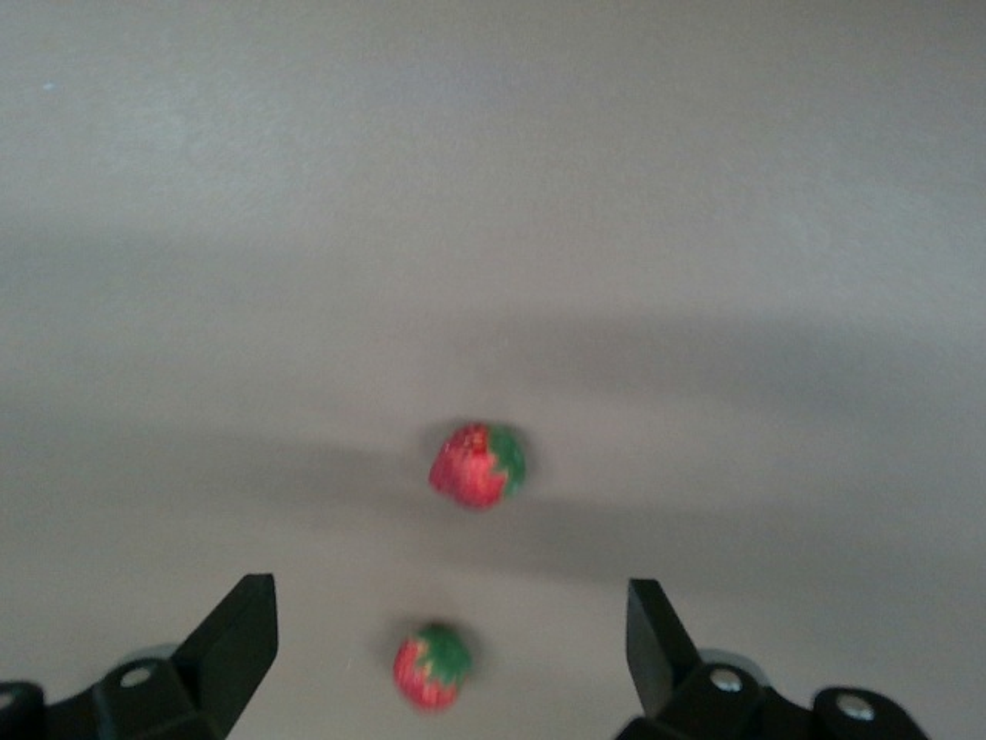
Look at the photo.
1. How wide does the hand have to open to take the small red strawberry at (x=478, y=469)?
Roughly 3.3 centimeters.
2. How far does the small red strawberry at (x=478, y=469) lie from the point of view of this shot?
Approximately 22.3 centimeters.
